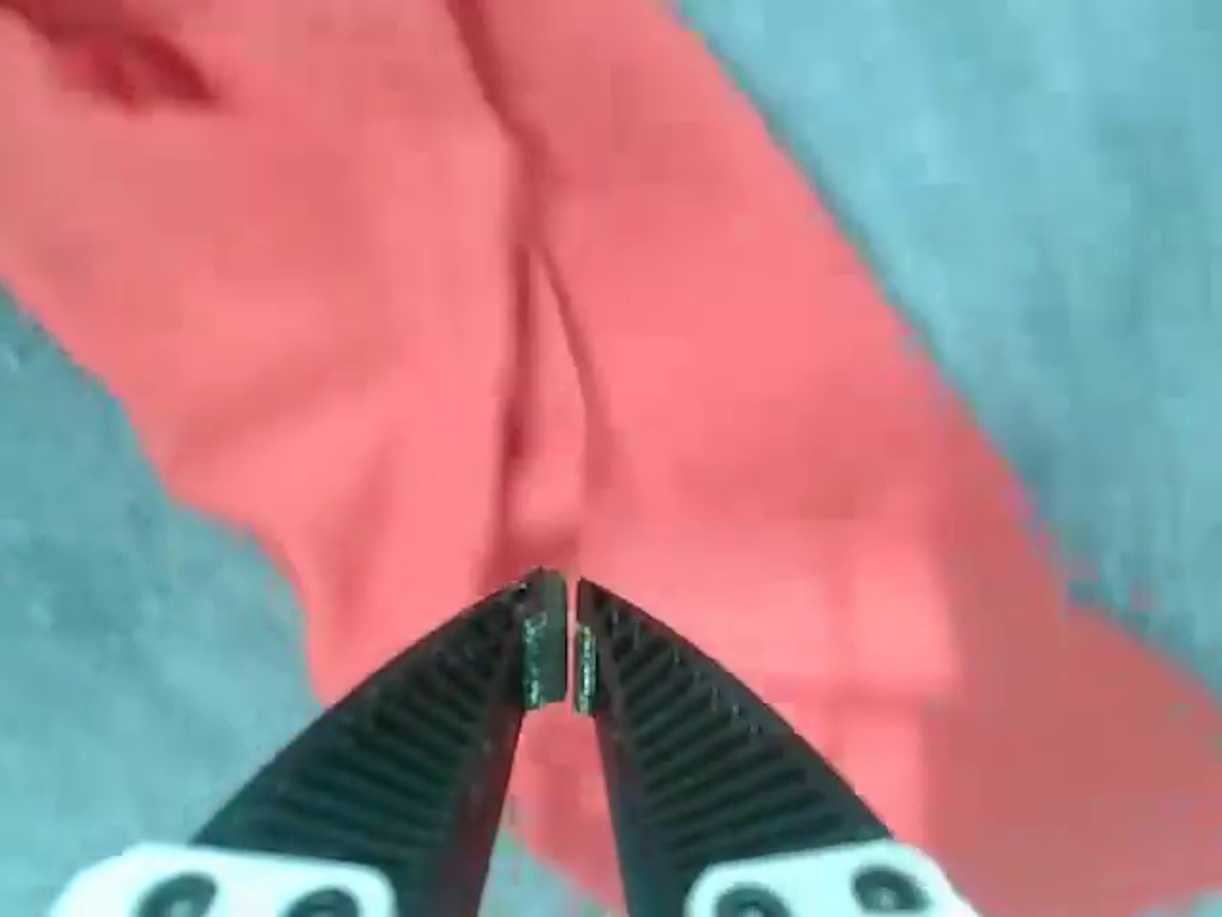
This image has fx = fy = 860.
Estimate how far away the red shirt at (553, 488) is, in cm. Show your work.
Physical size ≈ 14.8 cm
Edge pixels: (313, 675), (855, 255)
Size in the image = sqrt((855 - 313)^2 + (675 - 255)^2) = 686 px
Depth = focal length * physical size / size in the image = 860 * 14.8 / 686 = 18.6 cm
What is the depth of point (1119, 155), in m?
0.16
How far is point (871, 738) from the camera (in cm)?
20.5
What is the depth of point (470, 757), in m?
0.09
